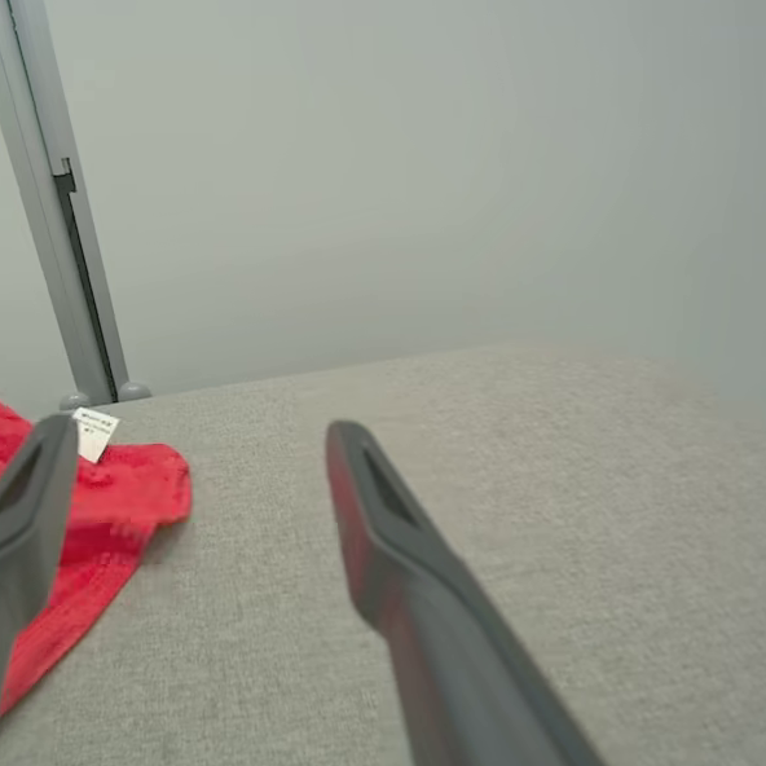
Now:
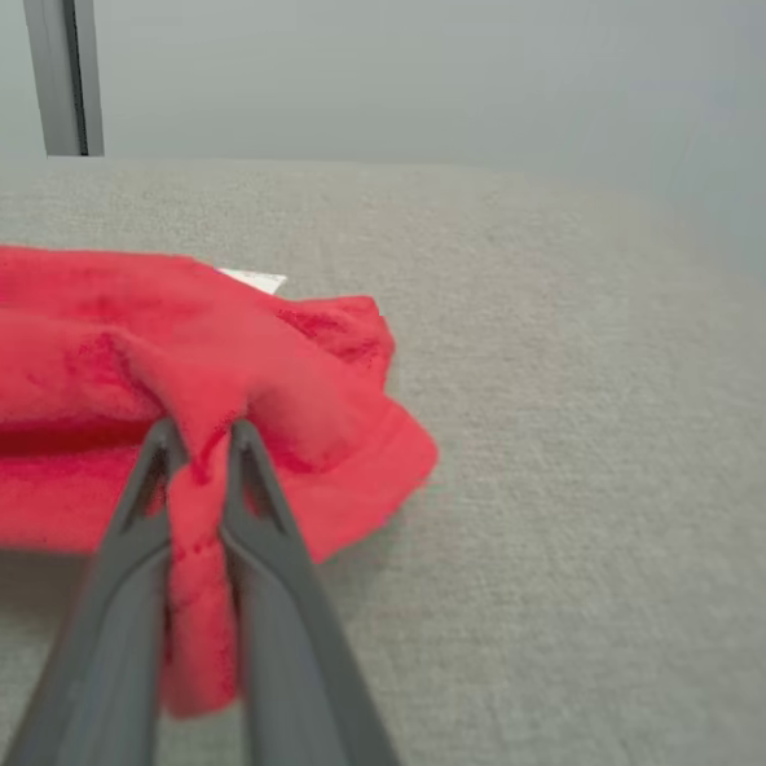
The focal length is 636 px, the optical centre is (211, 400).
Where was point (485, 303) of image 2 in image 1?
[512, 509]
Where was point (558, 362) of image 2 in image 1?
[596, 564]
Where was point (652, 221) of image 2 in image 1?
[650, 382]
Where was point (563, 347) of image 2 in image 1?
[597, 545]
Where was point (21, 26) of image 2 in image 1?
[43, 288]
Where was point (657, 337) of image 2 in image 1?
[685, 513]
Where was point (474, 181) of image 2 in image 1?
[473, 372]
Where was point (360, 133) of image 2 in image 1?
[357, 319]
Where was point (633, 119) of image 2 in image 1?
[606, 259]
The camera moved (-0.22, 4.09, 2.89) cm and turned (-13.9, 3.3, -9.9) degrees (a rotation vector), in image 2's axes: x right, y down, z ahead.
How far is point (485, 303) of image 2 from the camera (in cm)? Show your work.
In image 1: (512, 509)
Lens distortion: small
With the camera's turn undone = (512, 509) rotated by (13.9, -3.3, 9.9) degrees = (454, 398)
Disparity in y = 398 − 303 = 95 px
Pixels from centre = 398 − 400 = -2 px
Depth = (focal length × move down − pixels from centre × move ahead) / disparity = (636 × 4.09 − (-2) × 2.89) / 95 = (2601.24 − (-5.78)) / 95 = 2607.02 / 95 = 27.4 cm
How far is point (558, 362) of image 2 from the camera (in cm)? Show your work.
In image 1: (596, 564)
Lens distortion: small
With the camera's turn undone = (596, 564) rotated by (13.9, -3.3, 9.9) degrees = (515, 460)
Disparity in y = 460 − 362 = 98 px
Pixels from centre = 460 − 400 = 60 px
Depth = (focal length × move down − pixels from centre × move ahead) / disparity = (636 × 4.09 − 60 × 2.89) / 98 = (2601.24 − 173.4) / 98 = 2427.84 / 98 = 24.8 cm
